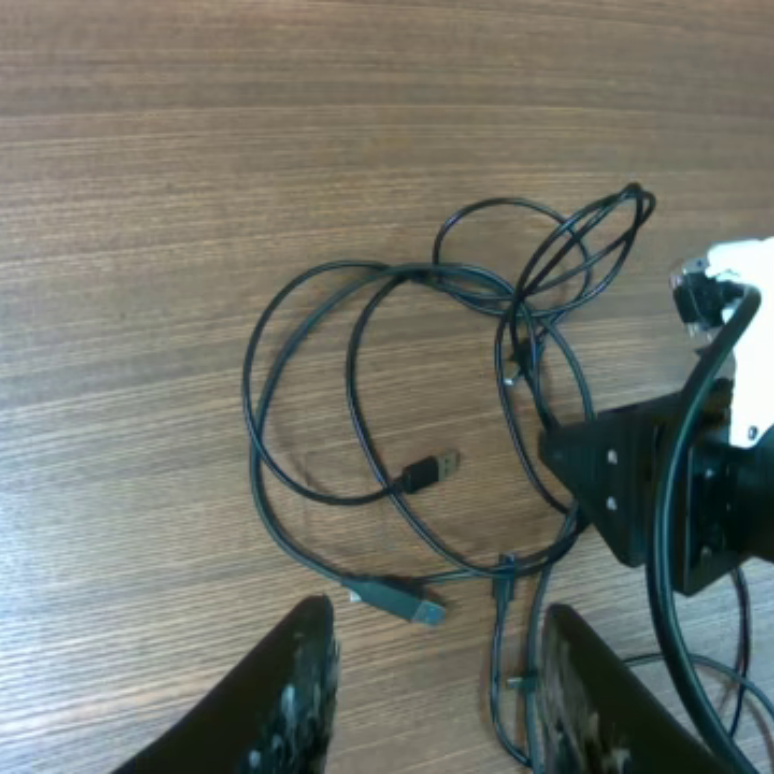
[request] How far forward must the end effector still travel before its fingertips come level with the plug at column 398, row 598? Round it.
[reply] 18 cm
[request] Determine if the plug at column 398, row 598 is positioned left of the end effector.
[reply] yes
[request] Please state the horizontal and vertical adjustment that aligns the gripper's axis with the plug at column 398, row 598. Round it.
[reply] left by 2 cm and down by 16 cm
